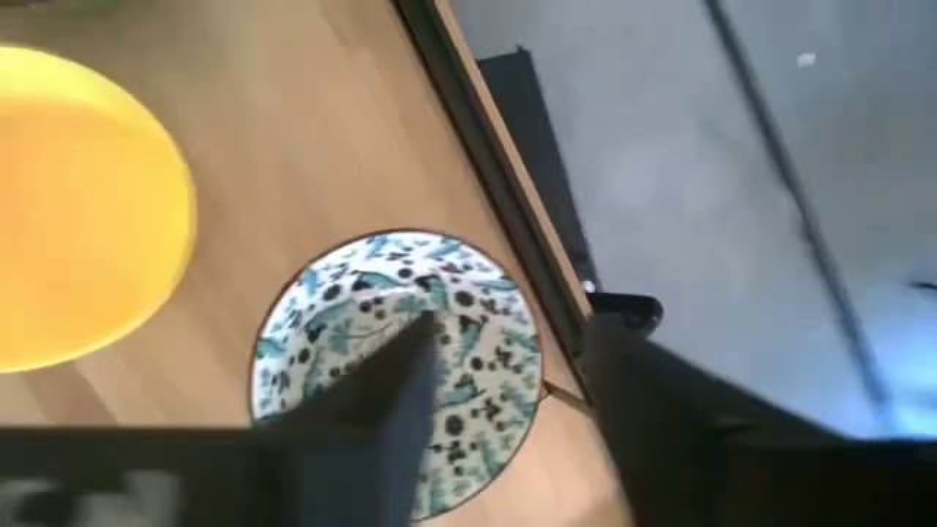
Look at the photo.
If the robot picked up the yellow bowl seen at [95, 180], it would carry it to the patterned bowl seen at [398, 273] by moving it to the right in the frame.
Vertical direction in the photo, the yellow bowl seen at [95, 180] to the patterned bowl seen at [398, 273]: down.
